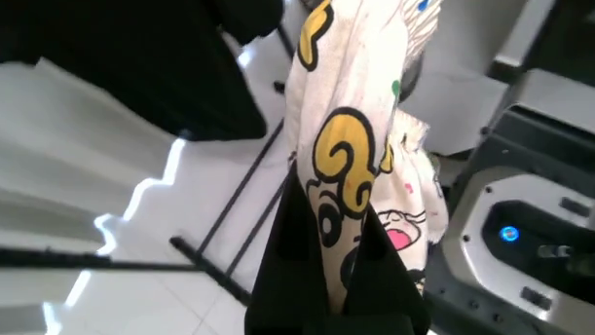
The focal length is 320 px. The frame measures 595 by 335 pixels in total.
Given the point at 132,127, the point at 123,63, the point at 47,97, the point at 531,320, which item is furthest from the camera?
the point at 132,127

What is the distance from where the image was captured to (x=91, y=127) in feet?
3.18

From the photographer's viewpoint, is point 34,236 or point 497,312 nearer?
point 497,312

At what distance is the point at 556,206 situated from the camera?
338 mm

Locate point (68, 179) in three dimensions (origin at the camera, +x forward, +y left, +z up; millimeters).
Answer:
(1017, 756, -41)

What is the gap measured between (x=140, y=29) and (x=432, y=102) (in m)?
0.92

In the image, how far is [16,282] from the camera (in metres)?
1.00

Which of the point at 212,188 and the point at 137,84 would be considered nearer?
the point at 137,84

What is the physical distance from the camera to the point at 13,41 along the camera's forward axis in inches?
18.59

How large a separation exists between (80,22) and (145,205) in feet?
2.98

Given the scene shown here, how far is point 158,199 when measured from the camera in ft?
4.07

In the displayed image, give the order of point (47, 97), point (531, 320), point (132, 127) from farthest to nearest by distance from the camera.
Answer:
point (132, 127) > point (47, 97) > point (531, 320)

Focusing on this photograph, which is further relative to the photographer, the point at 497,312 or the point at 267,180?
the point at 267,180

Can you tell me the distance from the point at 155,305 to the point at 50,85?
2.573ft

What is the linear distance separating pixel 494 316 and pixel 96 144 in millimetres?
1130

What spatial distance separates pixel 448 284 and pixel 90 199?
1.20 m

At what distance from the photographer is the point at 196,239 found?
1.16 m

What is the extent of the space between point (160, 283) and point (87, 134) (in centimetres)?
57.5

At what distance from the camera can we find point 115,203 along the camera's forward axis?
1.21 metres

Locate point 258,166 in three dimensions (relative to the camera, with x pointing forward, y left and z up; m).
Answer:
(1.200, 0.148, 0.004)

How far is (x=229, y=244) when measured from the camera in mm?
1125

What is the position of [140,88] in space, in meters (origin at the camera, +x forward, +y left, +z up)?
(0.627, 0.315, 0.159)

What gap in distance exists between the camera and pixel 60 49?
508 millimetres
